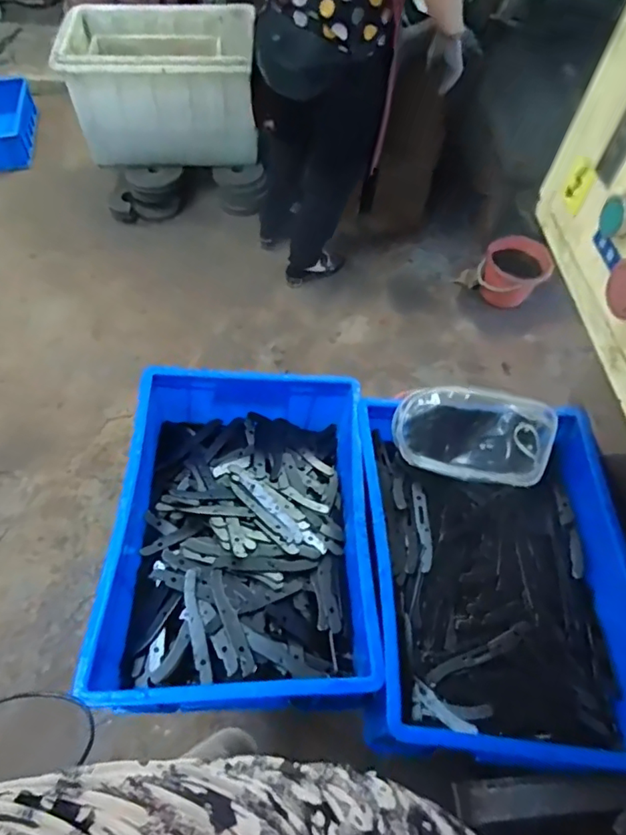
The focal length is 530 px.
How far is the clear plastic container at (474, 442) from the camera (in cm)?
69.6
